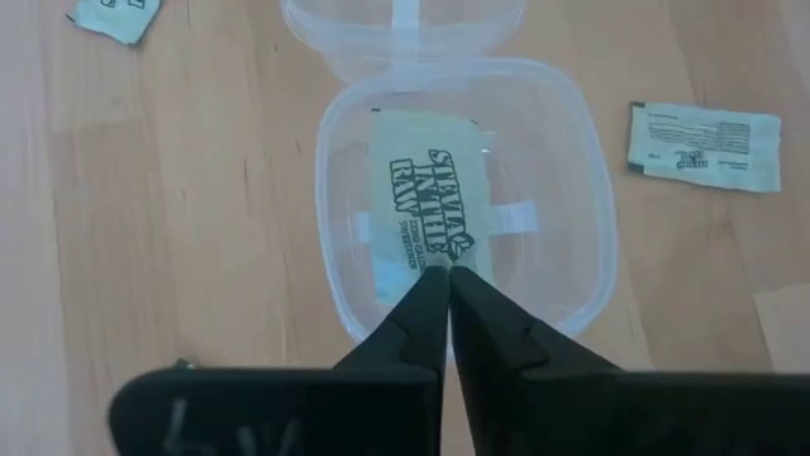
* **length estimate for the pale green packet at (701, 146):** 65 mm
* **the pale green packet at (701, 146) range from camera:** 178 mm
